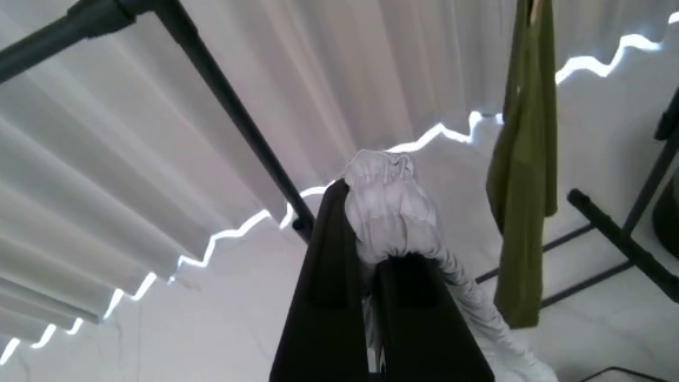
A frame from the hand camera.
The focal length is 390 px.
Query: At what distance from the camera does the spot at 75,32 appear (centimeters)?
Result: 31.7 centimeters
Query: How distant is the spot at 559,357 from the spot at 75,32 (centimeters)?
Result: 122.5 centimeters
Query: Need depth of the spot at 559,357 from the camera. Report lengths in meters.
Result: 1.025 meters
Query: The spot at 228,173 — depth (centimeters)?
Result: 139.9 centimeters
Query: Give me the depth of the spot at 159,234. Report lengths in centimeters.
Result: 145.6 centimeters
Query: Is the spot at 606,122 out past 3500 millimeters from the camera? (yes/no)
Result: No
